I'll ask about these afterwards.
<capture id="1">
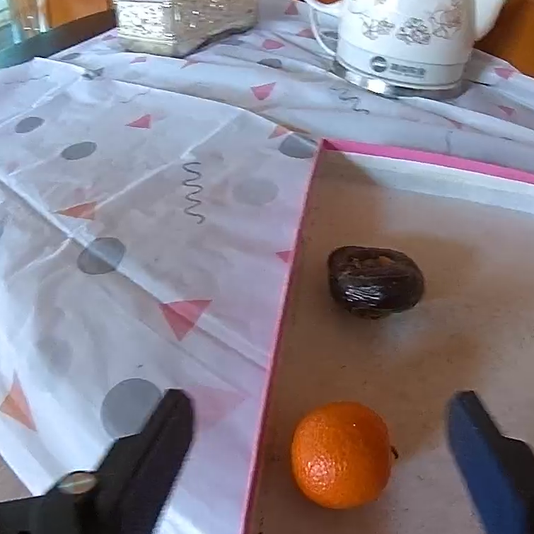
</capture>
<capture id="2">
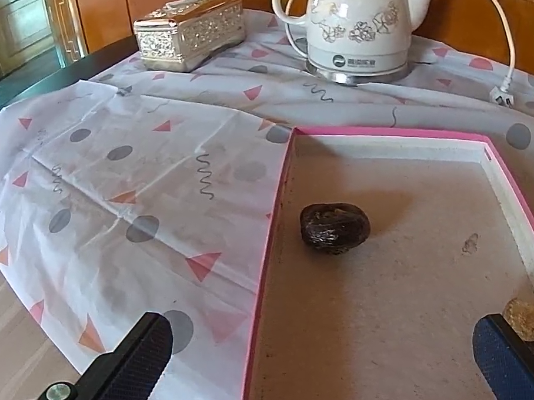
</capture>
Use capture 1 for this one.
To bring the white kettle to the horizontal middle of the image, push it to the left.
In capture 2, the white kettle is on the right.
